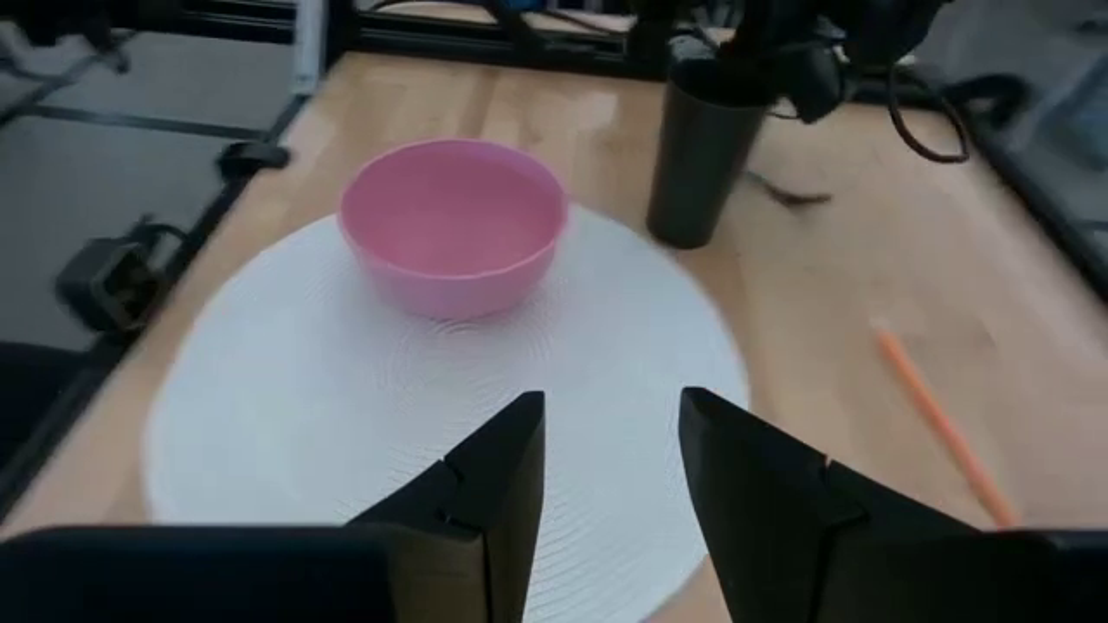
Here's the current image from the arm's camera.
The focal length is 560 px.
I'd like to know the width of the dark cup. Measure in centimeters. Number only.
6.3

the pink bowl, width
Measure in centimeters. Number only.
14.1

The dark cup @ (698, 161) is how far from the pink bowl @ (456, 210)? Measure in centimeters. Number only.
18.4

Camera-to-pink bowl range? Measure in centimeters. Number only.
42.7

